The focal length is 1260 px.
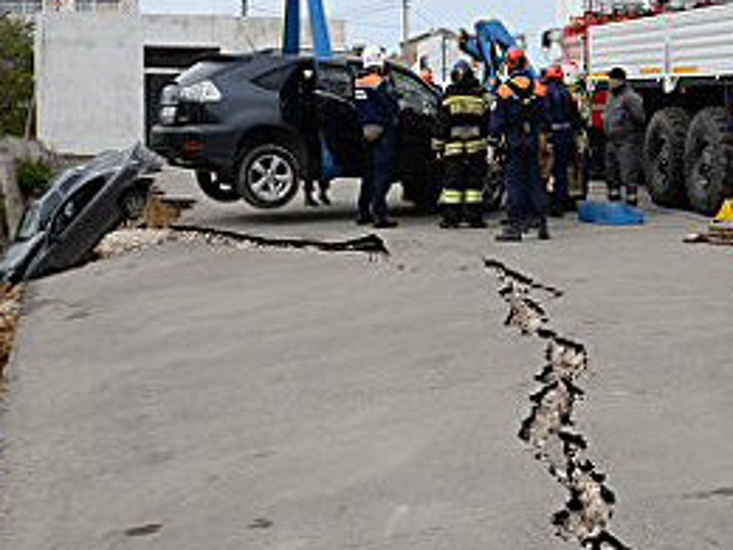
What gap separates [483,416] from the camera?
5.75m

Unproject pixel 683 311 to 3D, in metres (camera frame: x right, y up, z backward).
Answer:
(2.01, -0.23, -7.85)

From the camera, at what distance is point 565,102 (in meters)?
13.4

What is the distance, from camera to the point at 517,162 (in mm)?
11804

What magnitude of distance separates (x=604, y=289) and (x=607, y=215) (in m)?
4.91

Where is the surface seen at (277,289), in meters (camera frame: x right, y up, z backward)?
(-0.66, -0.11, -9.61)

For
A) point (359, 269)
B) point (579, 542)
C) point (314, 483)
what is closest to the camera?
point (579, 542)

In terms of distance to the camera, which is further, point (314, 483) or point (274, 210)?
point (274, 210)

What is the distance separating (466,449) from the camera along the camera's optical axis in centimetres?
527

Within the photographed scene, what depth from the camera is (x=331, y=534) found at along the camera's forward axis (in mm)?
4511

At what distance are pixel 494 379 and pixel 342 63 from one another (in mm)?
7820

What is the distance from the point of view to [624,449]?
16.8ft

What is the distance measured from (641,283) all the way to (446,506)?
15.7 feet

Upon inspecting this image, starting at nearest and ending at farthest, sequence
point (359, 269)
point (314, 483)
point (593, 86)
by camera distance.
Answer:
point (314, 483), point (359, 269), point (593, 86)

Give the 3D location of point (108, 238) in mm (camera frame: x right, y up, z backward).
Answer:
(-2639, 378, -13215)

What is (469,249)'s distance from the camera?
11.1 meters

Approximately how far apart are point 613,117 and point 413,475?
38.4ft

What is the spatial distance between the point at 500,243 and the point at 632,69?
5621 mm

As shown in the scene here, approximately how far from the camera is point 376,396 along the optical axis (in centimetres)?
634

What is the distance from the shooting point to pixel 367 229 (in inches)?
496

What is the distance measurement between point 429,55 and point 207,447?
66.7ft

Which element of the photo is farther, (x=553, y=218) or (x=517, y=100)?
(x=553, y=218)

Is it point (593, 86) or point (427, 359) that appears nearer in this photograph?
point (427, 359)
